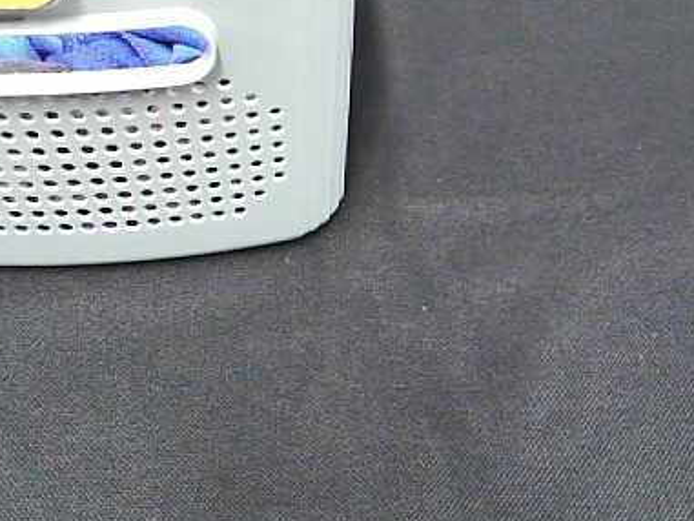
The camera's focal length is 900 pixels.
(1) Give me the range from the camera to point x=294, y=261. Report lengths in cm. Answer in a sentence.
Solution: From the viewpoint of this photo, point x=294, y=261 is 45.3 cm away.
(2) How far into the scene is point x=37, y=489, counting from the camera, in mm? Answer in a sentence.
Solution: The z-distance from the camera to point x=37, y=489 is 375 mm.
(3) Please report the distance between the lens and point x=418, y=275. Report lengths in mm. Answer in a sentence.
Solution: The z-distance from the camera to point x=418, y=275 is 447 mm.
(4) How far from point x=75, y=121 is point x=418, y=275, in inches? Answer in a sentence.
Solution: Going straight from point x=418, y=275 to point x=75, y=121 covers 7.0 in.
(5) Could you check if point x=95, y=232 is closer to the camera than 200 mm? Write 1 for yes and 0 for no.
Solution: 0
